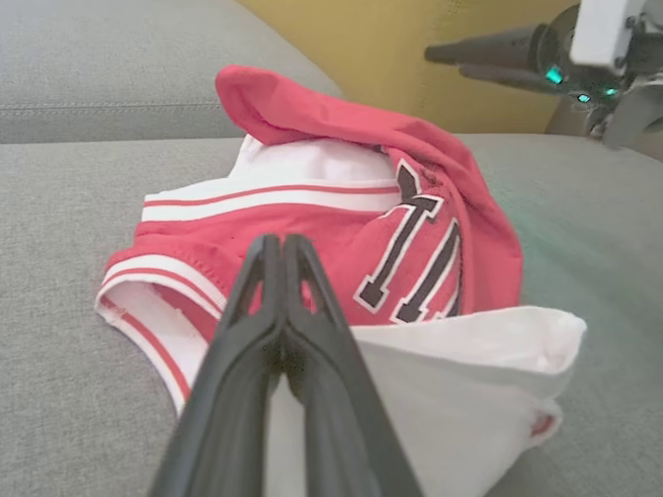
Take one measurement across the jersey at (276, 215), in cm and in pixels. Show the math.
Real span ≈ 20.2 cm
Edges: (108, 268), (471, 155)
Span in pixels = √((471 − 108)² + (268 − 155)²) = 380 px
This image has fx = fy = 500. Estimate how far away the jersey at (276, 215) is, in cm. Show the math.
Depth = focal length × real span ÷ span in pixels = 500 × 20.2 ÷ 380 = 26.6 cm
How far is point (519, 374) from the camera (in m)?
0.134
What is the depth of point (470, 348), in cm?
13.8
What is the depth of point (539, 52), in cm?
26.5
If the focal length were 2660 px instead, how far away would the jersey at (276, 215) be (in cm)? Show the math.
Depth = focal length × real span ÷ span in pixels = 2660 × 20.2 ÷ 380 = 141.4 cm
